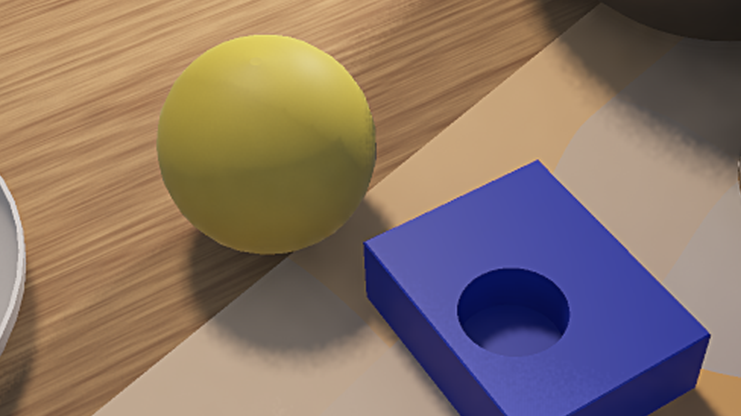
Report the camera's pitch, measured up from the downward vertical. ~43°
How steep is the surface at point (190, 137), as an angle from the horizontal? ~50°
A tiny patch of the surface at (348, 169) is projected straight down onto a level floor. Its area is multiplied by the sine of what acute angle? ~14°
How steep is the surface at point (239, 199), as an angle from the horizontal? ~76°
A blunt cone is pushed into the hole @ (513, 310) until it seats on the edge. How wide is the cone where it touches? ~0.03 meters
